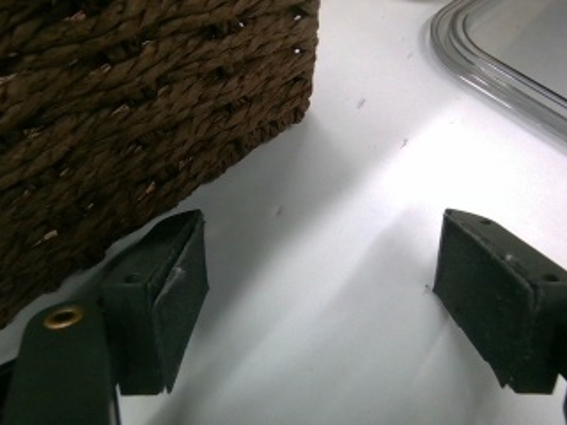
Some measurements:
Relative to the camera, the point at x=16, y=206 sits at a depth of 8 centimeters.
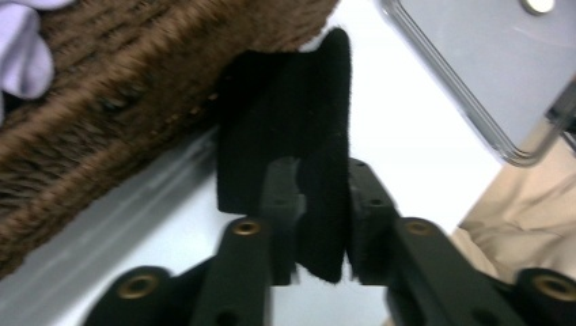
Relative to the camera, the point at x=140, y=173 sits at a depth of 18 centimeters.
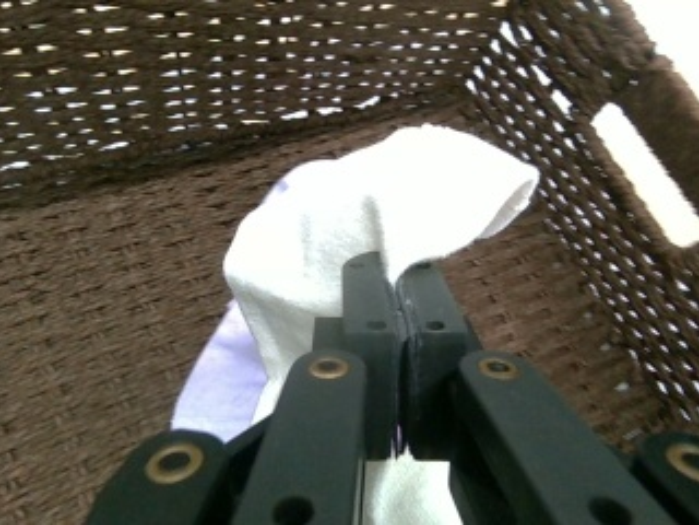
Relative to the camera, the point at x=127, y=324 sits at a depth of 23 centimeters.
